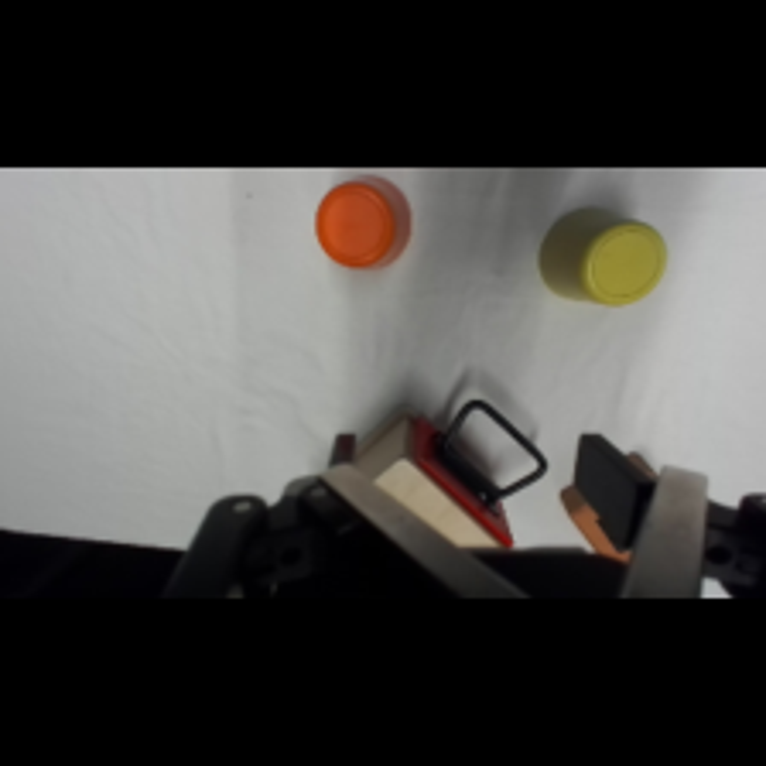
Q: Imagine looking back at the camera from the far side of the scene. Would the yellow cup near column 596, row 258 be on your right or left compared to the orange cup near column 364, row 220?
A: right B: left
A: B
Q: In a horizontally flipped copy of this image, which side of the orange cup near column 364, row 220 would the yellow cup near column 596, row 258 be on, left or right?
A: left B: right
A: A
